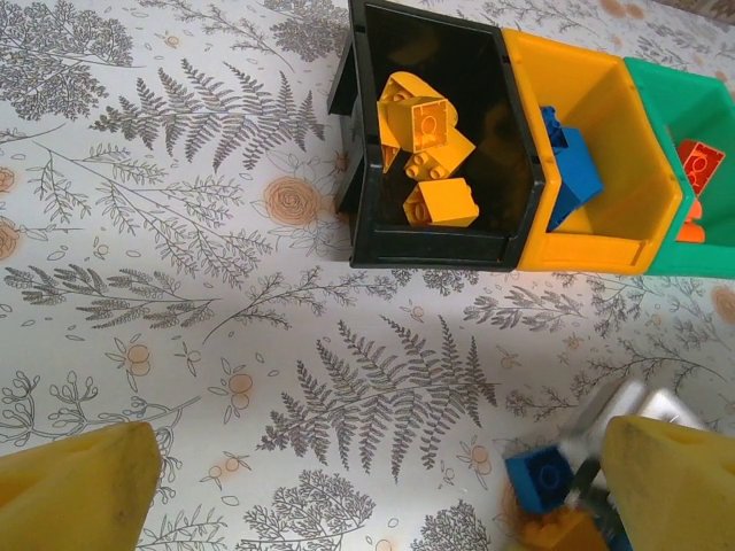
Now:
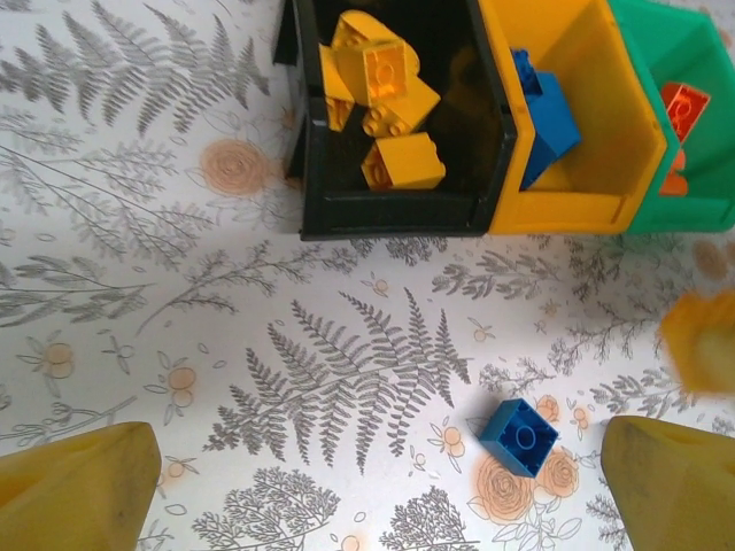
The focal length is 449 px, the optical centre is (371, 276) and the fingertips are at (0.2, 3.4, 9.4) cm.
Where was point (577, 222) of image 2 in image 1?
[599, 262]
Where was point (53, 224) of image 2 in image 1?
[140, 243]
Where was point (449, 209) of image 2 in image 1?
[482, 245]
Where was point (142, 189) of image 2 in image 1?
[214, 217]
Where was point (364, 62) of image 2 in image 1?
[412, 114]
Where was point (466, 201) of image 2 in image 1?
[498, 239]
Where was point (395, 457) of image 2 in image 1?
[427, 470]
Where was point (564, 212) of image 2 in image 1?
[587, 253]
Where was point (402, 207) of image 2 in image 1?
[440, 241]
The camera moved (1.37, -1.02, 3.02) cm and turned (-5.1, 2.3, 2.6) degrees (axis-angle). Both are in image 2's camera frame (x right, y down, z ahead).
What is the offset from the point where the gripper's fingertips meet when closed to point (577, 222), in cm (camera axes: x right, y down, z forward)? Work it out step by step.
Same point in image 1: (599, 262)
Lens distortion: small
With the camera's turn undone = (599, 262) rotated by (5.1, -2.3, -2.6) degrees = (577, 213)
Shift in y = 213 - 222 = -9 px, too small to triangulate
Depth ≈ 30.7 cm
Right of the camera = (x - centre x) * depth / focal length = (577 - 371) * 30.7 / 449 = 14.1 cm
Down from the camera = (y - centre y) * depth / focal length = (222 - 276) * 30.7 / 449 = -3.7 cm
From the fingertips = (right, down, depth) - fingertips = (14.1, -3.7, 30.7) - (0.2, 3.4, 9.4) = (13.9, -7.1, 21.3) cm
Between the fingers? no
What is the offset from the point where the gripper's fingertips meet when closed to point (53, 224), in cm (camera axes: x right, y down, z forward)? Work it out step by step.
Same point in image 1: (140, 243)
Lens distortion: small
With the camera's turn undone = (140, 243) rotated by (5.1, -2.3, -2.6) degrees = (112, 213)
Shift in x = 112 - 53 = 59 px
Pixels from centre = 112 - 371 = -259 px
Depth = (focal length * move right - pixels from centre * move ahead) / shift = (449 * 1.37 - (-259) * 3.02) / 59 = (615.13 - (-782.18)) / 59 = 1397.31 / 59 = 23.7 cm
Right of the camera ≈ -17.0 cm
Down from the camera ≈ -2.8 cm
From the fingertips = (right, down, depth) - fingertips = (-17.0, -2.8, 23.7) - (0.2, 3.4, 9.4) = (-17.2, -6.2, 14.3) cm
Between the fingers? no
